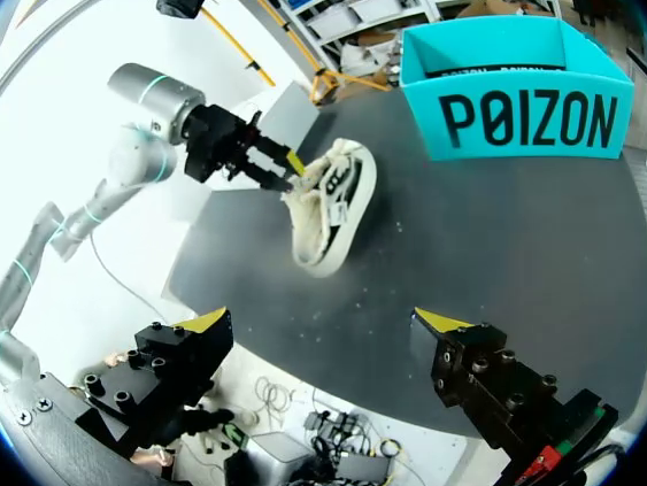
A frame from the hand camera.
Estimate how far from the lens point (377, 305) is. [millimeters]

322 millimeters.

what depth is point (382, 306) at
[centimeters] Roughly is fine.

32 centimeters.

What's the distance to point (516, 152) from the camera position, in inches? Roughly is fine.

11 inches.

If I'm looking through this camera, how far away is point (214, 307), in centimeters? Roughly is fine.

52 centimeters.

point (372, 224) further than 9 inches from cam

Yes.

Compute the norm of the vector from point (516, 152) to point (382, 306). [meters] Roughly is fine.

0.32 meters.

